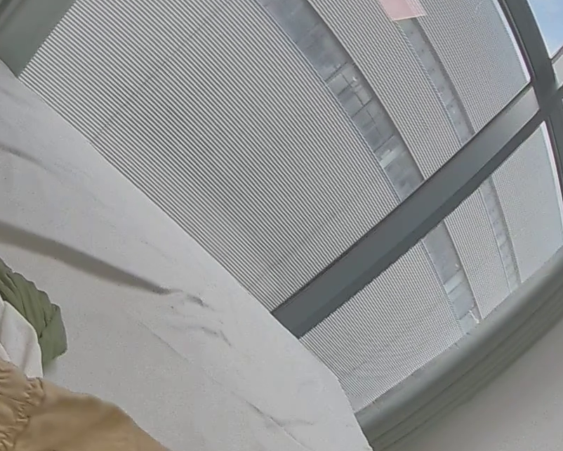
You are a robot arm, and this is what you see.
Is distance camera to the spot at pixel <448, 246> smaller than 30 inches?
nope

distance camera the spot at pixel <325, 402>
41.9 inches

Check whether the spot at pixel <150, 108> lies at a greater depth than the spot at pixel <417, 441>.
nope

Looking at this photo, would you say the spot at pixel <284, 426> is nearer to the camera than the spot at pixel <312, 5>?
yep

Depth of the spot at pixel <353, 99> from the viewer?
52.7 inches

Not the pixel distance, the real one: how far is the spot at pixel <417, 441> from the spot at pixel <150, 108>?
80.8 inches

